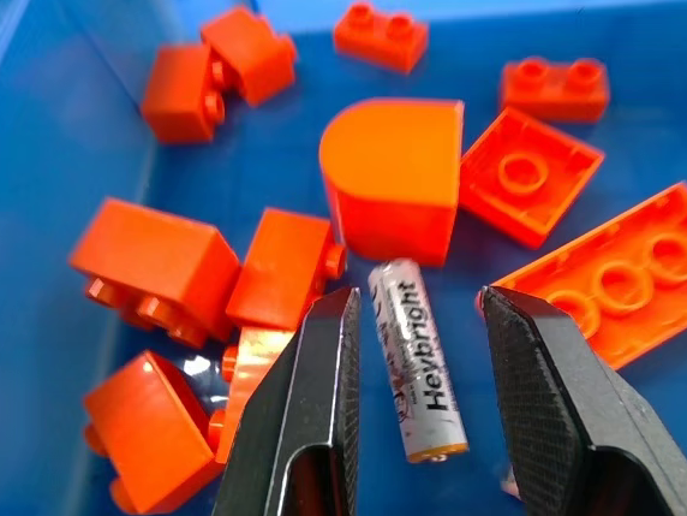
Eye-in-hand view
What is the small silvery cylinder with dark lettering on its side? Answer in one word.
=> Battery
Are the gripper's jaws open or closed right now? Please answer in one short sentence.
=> The gripper's jaws are open.
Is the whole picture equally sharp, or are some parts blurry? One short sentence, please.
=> The middle of the picture is fairly sharp, but the background and edges look blurry.
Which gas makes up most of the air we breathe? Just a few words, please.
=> Nitrogen gas
Tell me the distance between the camera and point [175, 124].
=> approx. 6.8 inches
The rounded orange brick at [393, 175]: how much farther than point [596, 375]?
=> approx. 2.4 inches
